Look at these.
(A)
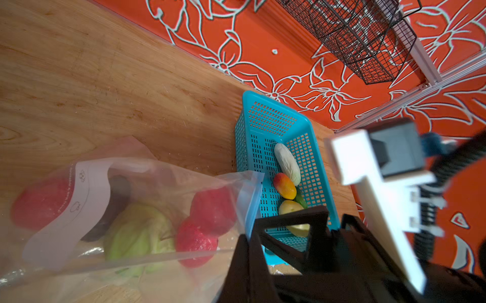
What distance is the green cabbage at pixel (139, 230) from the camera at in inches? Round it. about 9 inches
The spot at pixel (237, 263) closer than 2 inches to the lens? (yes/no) no
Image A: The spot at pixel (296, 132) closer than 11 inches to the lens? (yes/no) no
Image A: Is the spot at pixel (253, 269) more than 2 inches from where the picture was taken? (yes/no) yes
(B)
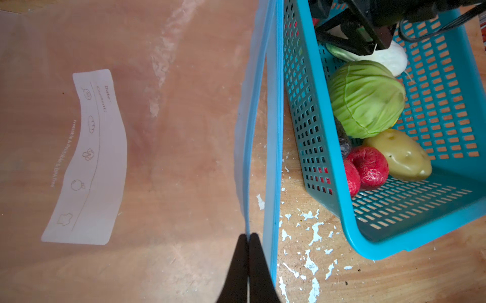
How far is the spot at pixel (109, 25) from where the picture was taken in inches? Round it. about 8 inches
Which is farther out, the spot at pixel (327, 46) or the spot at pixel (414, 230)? the spot at pixel (327, 46)
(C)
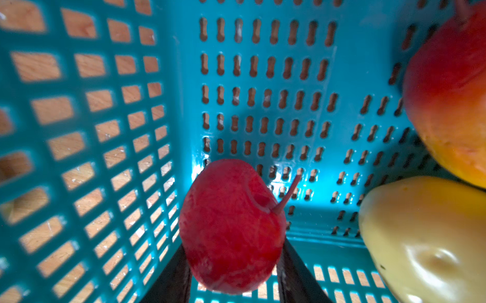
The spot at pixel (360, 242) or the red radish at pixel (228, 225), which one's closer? the red radish at pixel (228, 225)
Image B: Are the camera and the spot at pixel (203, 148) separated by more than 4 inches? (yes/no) yes
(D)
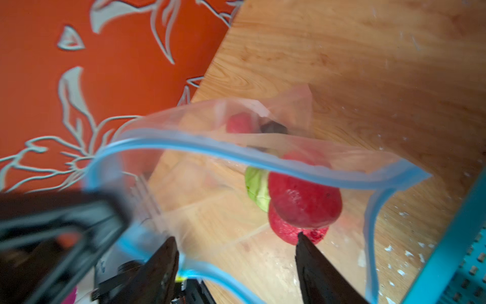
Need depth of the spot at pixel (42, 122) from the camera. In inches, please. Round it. about 14 inches
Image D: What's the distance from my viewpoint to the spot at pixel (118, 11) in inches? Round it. about 14 inches
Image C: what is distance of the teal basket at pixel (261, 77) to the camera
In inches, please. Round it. about 4 inches
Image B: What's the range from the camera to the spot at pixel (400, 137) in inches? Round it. about 10 inches
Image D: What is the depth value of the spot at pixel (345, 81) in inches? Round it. about 11 inches
